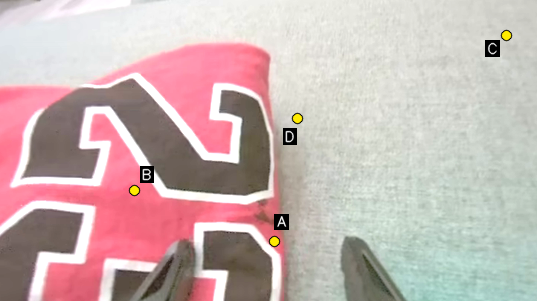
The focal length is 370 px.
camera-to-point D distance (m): 0.16
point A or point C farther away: point C
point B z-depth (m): 0.10
